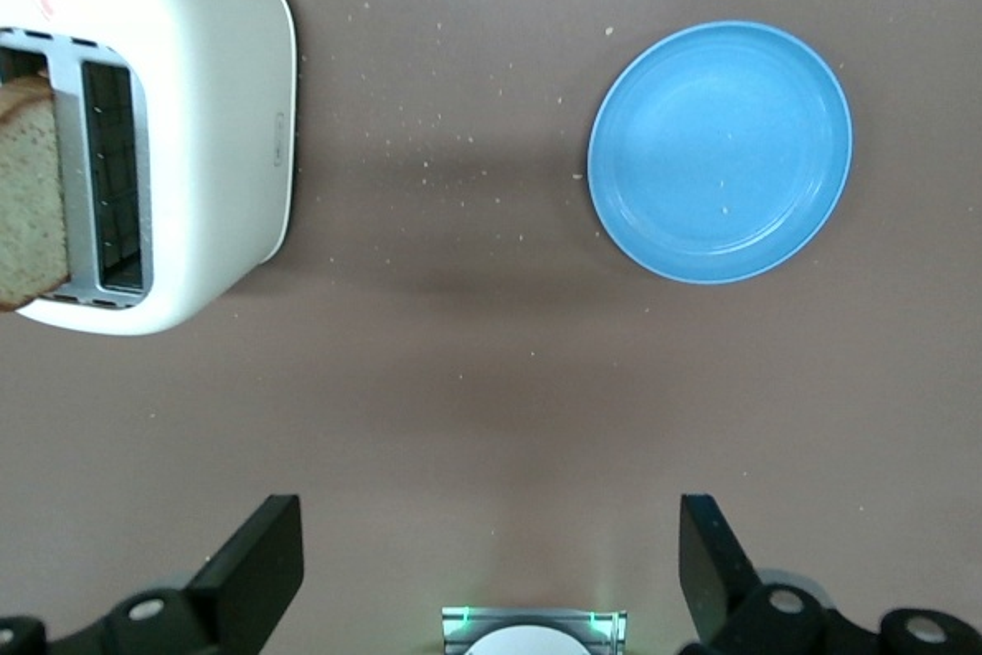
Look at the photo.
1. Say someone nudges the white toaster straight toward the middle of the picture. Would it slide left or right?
Right.
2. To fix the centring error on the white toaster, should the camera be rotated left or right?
Left.
